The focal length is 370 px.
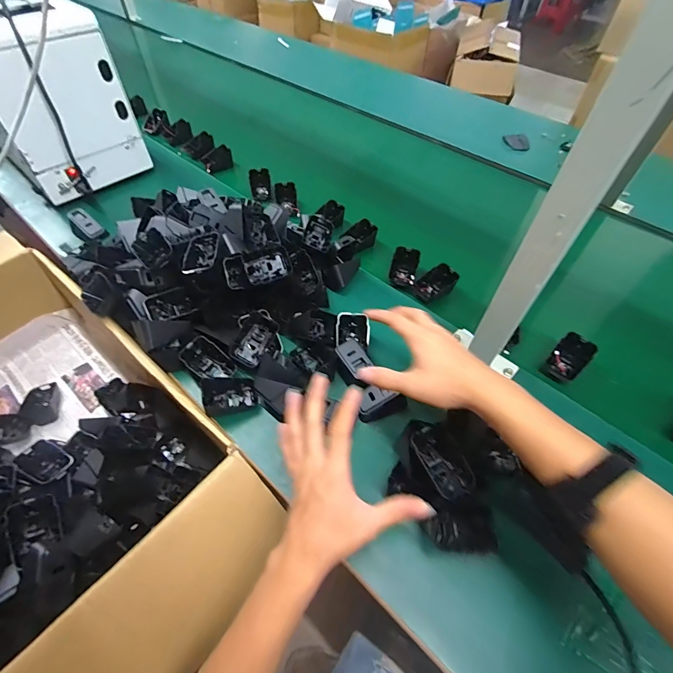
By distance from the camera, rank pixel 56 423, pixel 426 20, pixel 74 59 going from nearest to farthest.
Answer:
pixel 56 423 → pixel 74 59 → pixel 426 20

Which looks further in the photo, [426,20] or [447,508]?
[426,20]

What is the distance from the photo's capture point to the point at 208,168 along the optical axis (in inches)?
33.63

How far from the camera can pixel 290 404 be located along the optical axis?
0.403 metres

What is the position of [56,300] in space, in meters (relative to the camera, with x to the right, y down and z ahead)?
(-0.510, -0.066, 0.669)

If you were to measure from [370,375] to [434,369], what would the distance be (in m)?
0.070

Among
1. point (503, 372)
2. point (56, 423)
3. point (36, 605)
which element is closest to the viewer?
point (36, 605)

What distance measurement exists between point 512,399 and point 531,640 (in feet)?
0.831

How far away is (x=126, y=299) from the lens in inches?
20.61

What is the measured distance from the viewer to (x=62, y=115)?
0.671 metres

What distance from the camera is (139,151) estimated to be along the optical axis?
815 millimetres

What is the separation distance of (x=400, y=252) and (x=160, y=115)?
2.670 feet

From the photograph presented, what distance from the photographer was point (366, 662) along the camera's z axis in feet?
1.526

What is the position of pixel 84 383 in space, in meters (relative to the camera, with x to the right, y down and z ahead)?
(-0.438, 0.083, 0.638)

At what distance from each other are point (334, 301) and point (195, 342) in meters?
0.226

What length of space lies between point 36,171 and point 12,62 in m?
0.171

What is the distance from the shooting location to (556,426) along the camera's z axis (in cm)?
28.7

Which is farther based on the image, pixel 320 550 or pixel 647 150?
pixel 647 150

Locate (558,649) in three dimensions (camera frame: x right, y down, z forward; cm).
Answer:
(20.9, 29.4, 34.5)

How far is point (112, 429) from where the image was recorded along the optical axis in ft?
1.711

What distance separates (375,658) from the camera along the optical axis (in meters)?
0.466

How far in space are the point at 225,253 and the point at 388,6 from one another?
83.96 inches

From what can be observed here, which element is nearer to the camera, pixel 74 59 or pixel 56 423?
pixel 56 423
